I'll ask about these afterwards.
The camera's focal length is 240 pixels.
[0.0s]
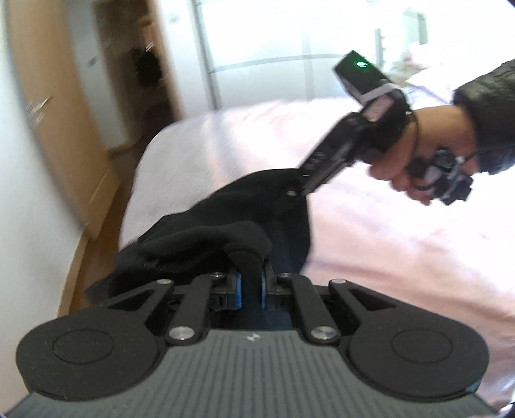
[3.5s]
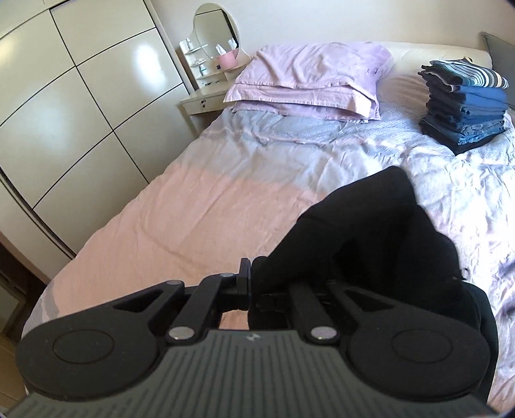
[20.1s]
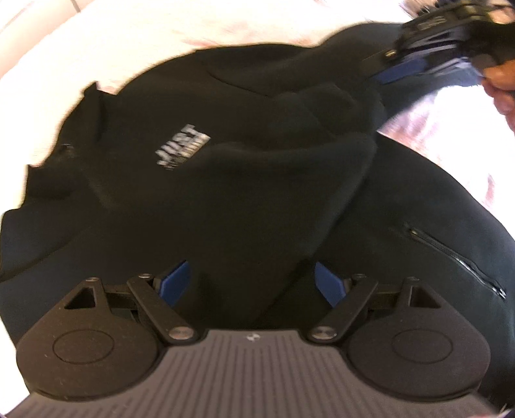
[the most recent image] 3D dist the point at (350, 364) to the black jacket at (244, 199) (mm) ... 137
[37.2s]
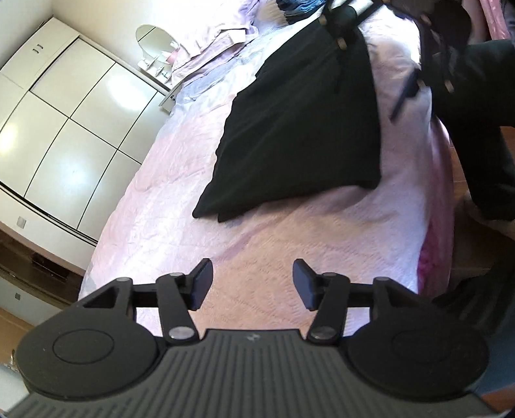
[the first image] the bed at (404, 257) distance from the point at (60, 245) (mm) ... 1549
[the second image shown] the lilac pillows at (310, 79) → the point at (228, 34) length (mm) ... 1125
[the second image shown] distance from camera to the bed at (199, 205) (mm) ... 735
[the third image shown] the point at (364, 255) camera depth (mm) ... 151
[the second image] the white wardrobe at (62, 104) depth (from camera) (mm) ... 1069
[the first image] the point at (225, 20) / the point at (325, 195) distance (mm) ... 1734
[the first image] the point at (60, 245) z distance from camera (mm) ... 1029
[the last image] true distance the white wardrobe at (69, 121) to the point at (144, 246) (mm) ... 2026
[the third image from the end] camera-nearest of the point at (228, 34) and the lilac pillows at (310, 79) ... lilac pillows at (310, 79)
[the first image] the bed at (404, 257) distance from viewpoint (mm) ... 346
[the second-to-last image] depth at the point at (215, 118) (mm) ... 206
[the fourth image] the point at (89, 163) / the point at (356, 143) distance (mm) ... 2291
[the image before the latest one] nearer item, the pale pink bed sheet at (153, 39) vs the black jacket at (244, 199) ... black jacket
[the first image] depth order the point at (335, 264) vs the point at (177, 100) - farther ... point at (177, 100)
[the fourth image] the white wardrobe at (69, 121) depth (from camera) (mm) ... 1623
